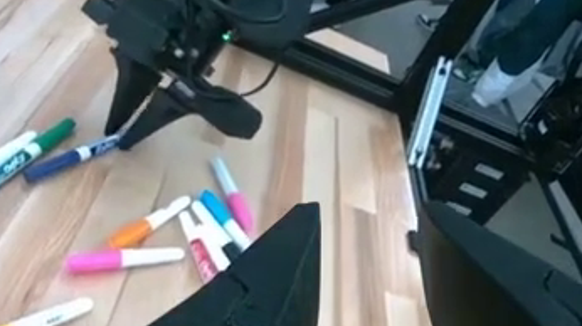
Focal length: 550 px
Is the fingertip distance to the marker at (54, 136) shorter than 28 centimeters? Return a boolean.
=> false
